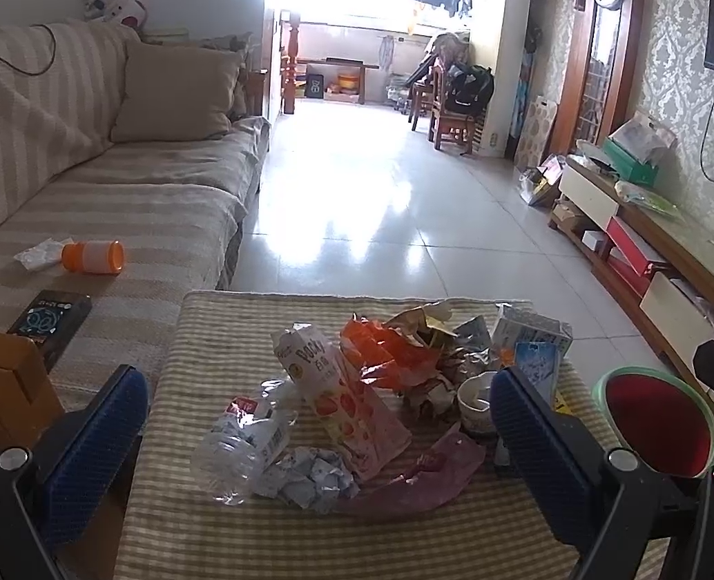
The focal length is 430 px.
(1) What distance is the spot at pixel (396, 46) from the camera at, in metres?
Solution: about 4.196 m
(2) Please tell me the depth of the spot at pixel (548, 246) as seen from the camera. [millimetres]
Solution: about 1937 mm
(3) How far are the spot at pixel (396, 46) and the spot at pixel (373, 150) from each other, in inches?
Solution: about 87.3 in
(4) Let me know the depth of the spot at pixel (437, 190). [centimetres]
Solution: about 234.0 cm
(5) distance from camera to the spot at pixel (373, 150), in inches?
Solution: about 112.7 in
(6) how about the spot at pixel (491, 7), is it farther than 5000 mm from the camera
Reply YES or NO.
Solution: NO
